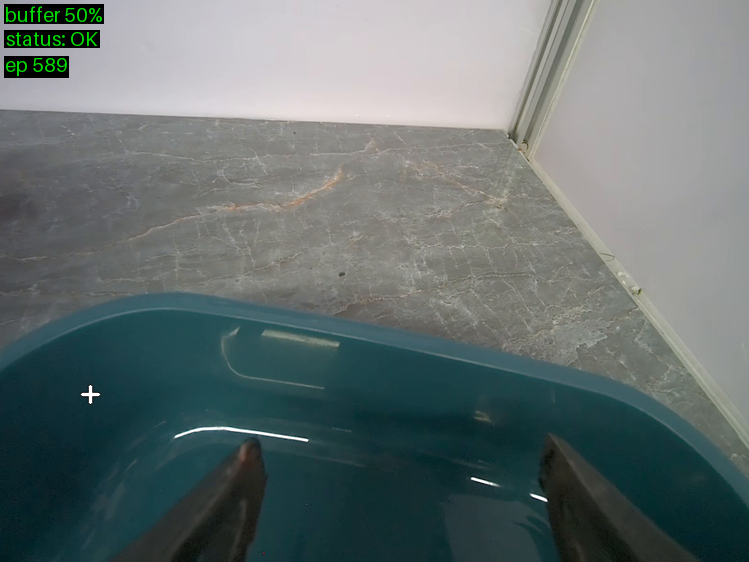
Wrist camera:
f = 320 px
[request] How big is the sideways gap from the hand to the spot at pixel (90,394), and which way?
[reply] 119 mm to the left.
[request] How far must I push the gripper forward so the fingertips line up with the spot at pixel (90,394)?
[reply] 26 mm.
